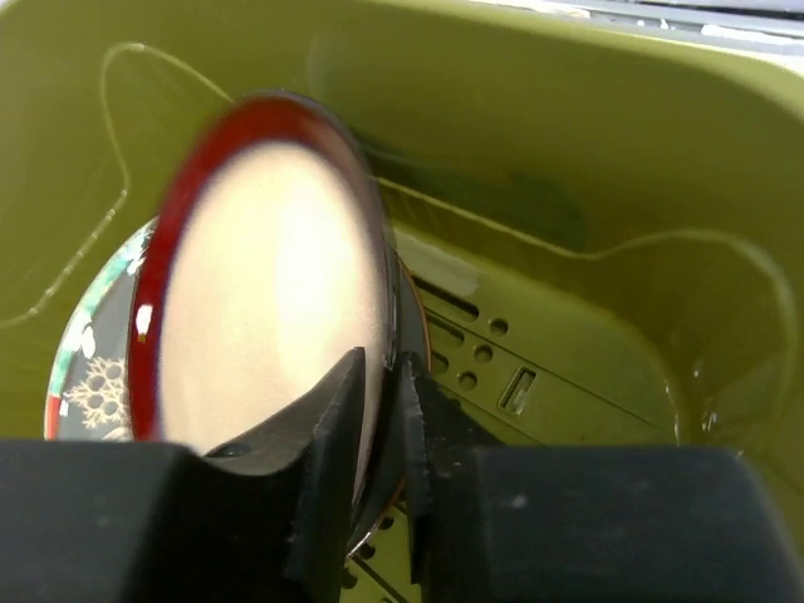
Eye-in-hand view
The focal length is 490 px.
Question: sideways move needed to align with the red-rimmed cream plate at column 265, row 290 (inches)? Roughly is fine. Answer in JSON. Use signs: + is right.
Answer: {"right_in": -2}

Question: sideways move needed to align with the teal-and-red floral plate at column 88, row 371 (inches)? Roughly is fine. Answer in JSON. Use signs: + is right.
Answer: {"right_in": -7}

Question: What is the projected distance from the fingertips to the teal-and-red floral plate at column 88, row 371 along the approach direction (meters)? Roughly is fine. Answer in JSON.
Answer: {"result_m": 0.07}

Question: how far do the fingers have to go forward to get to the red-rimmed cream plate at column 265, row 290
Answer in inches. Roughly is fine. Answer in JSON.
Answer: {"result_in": 2}

